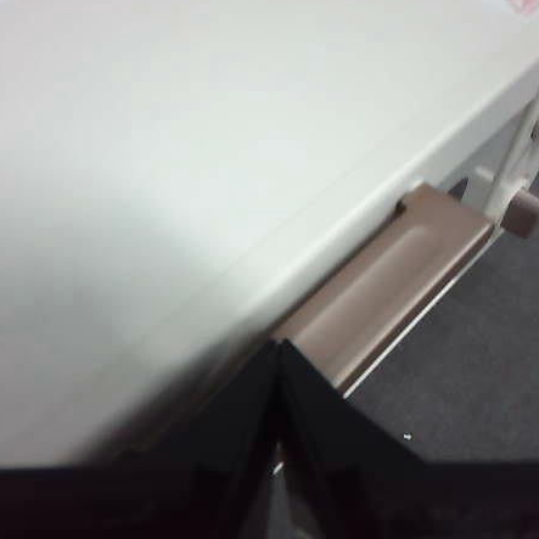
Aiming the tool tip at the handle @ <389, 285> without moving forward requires thirty-two millimetres right and five millimetres up.
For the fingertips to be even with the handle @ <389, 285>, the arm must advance forty-one millimetres.
